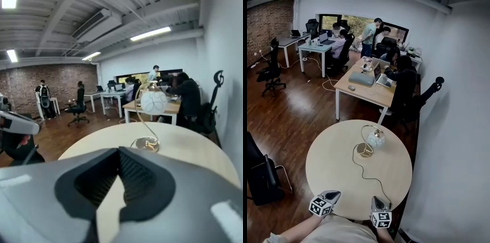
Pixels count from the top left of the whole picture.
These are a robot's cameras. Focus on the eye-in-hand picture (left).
How much further from the camera does pixel x=206, y=83 appear to be than the lamp located at x=154, y=101? No need to be exact.
Answer: Approximately 1.7 m.
Tell me the distance between the camera and pixel x=161, y=151. No need to be exact.
Answer: Approximately 0.6 m.
Pixel x=72, y=154 or pixel x=88, y=102, farther from camera?
Answer: Pixel x=88, y=102.
How far does the camera sit from pixel x=47, y=74? No need to be exact.
Answer: Approximately 3.6 m.
pixel x=119, y=10 or pixel x=144, y=41 nearer to camera
Answer: Pixel x=119, y=10.
